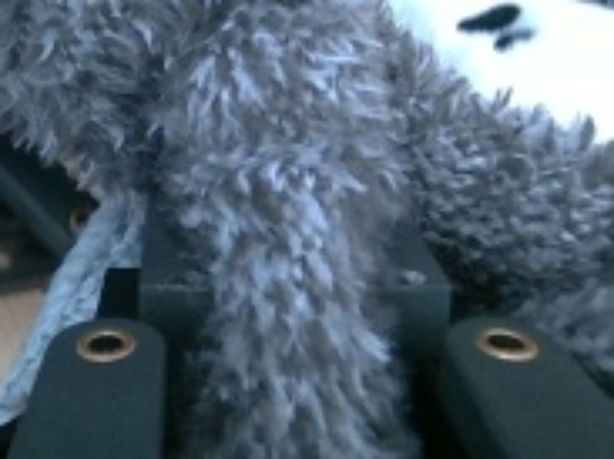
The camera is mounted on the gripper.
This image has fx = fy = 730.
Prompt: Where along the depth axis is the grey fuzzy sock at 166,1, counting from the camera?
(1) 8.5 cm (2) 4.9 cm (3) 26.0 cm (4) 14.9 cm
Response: (1) 8.5 cm

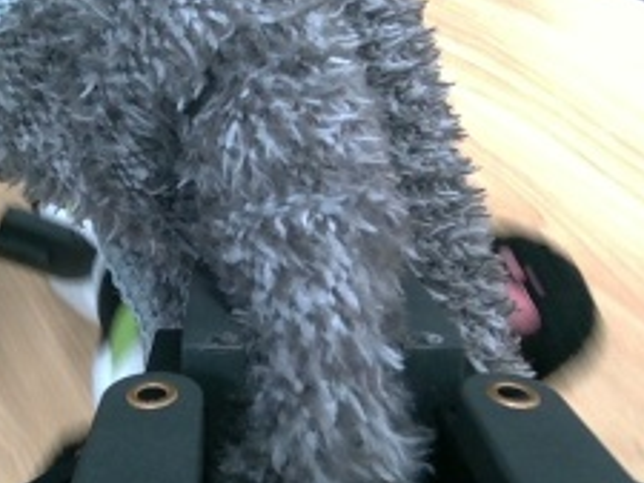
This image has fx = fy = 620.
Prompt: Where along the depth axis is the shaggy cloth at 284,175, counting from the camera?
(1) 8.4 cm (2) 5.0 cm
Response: (1) 8.4 cm

